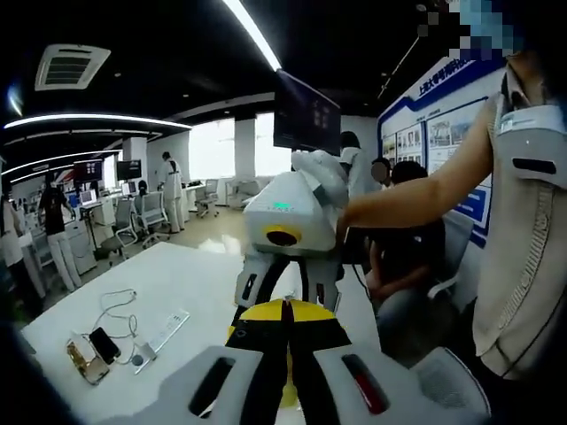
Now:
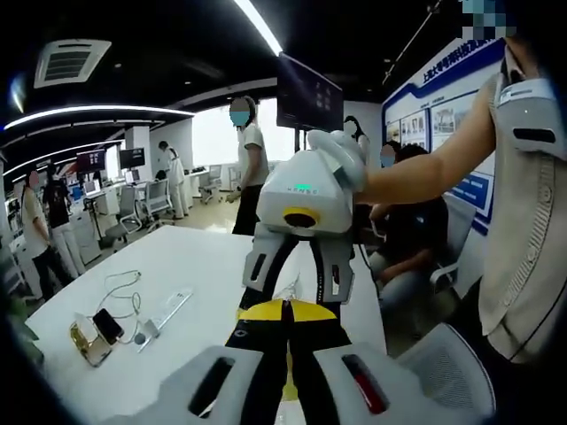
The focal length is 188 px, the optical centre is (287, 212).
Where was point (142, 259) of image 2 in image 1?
[138, 278]
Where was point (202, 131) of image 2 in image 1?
[199, 144]
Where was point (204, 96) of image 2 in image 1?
[201, 109]
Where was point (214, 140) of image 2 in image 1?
[211, 154]
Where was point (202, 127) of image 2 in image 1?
[199, 141]
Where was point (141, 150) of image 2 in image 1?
[138, 162]
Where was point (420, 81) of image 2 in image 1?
[416, 94]
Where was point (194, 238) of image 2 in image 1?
[190, 258]
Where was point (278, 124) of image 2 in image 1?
[275, 142]
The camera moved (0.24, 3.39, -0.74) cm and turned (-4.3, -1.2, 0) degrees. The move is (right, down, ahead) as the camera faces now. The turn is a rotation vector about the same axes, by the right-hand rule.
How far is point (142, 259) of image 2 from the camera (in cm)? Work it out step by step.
In image 1: (138, 278)
Lens distortion: too large to triangulate
Estimated depth ≈ 65.6 cm
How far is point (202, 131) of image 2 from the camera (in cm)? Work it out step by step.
In image 1: (199, 144)
Lens distortion: too large to triangulate
Estimated depth ≈ 497.6 cm
